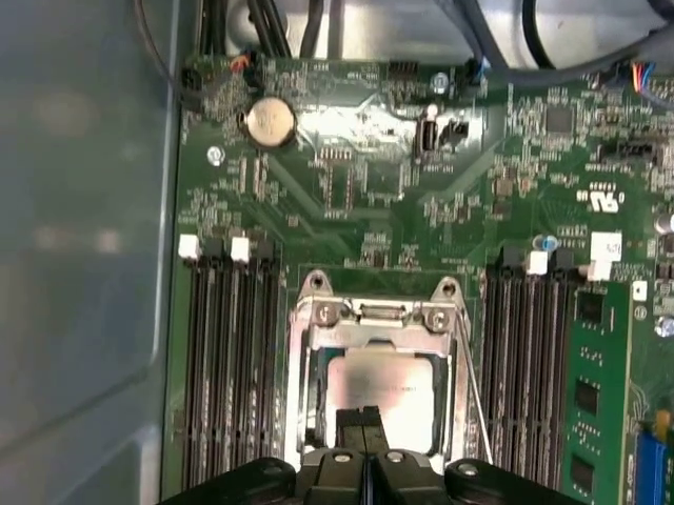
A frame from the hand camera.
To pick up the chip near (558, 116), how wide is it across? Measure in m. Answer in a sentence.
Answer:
A gripper closing on the chip near (558, 116) needs an opening of about 0.01 m.
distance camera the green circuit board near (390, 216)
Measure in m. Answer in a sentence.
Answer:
From the lens, the green circuit board near (390, 216) is about 0.18 m away.
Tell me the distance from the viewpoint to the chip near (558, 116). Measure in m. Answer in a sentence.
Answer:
In this image, the depth of the chip near (558, 116) is roughly 0.18 m.
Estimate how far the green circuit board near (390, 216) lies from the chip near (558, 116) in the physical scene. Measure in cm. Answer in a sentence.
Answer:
The straight-line distance between the chip near (558, 116) and the green circuit board near (390, 216) is 8 cm.
